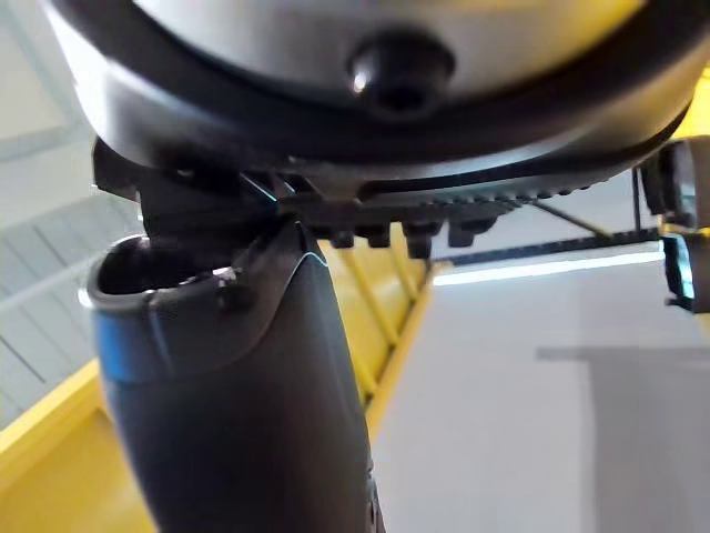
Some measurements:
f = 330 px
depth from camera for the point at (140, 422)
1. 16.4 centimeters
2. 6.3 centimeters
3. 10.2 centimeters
2. 6.3 centimeters
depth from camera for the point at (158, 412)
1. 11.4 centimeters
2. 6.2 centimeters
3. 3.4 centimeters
2. 6.2 centimeters
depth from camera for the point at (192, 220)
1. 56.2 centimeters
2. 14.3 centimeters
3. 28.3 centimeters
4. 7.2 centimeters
4. 7.2 centimeters
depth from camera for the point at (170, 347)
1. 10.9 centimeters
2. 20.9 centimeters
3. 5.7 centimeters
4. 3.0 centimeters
3. 5.7 centimeters
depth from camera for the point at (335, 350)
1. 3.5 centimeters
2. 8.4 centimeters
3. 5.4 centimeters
2. 8.4 centimeters
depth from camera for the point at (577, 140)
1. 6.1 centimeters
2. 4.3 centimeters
1. 6.1 centimeters
